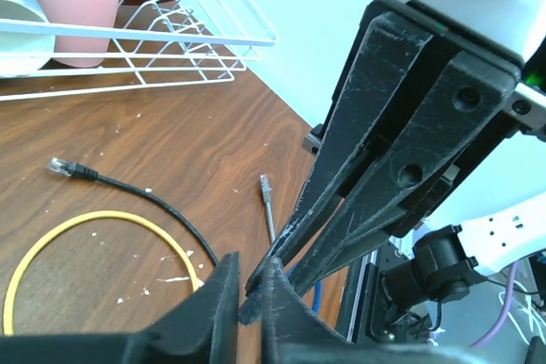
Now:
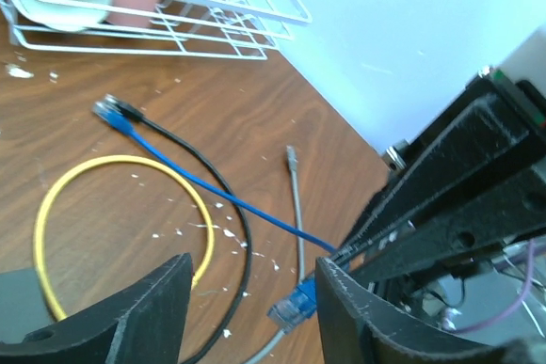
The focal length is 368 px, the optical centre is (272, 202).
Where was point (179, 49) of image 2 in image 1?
[138, 81]
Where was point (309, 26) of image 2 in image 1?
[277, 44]
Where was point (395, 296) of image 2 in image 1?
[379, 324]
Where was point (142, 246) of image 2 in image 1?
[106, 316]
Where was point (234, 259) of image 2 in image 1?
hidden
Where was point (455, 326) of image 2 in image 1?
[439, 345]
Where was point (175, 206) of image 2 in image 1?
[141, 262]
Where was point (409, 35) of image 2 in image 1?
hidden
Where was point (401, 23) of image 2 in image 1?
hidden
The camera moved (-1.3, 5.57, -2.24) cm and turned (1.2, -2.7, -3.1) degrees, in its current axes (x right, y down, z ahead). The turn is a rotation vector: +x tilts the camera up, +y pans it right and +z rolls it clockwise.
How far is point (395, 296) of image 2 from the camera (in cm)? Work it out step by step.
Same point in image 1: (379, 324)
Lens distortion: small
Without the rotation = (379, 324) rotated by (-1.2, 2.7, 3.1) degrees = (392, 341)
Disparity in y = 341 - 296 = 45 px
Pixels from centre = 341 - 202 = 139 px
Depth = (focal length · move down - pixels from centre · move ahead) / disparity = (368 · 5.57 - 139 · (-2.24)) / 45 = (2049.76 - (-311.36)) / 45 = 2361.12 / 45 = 52.5 cm
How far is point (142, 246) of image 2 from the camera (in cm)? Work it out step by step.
Same point in image 1: (106, 316)
Lens distortion: small
Without the rotation = (106, 316) rotated by (-1.2, 2.7, 3.1) degrees = (119, 314)
Disparity in y = 314 - 246 = 68 px
Pixels from centre = 314 - 202 = 112 px
Depth = (focal length · move down - pixels from centre · move ahead) / disparity = (368 · 5.57 - 112 · (-2.24)) / 68 = (2049.76 - (-250.88)) / 68 = 2300.64 / 68 = 33.8 cm
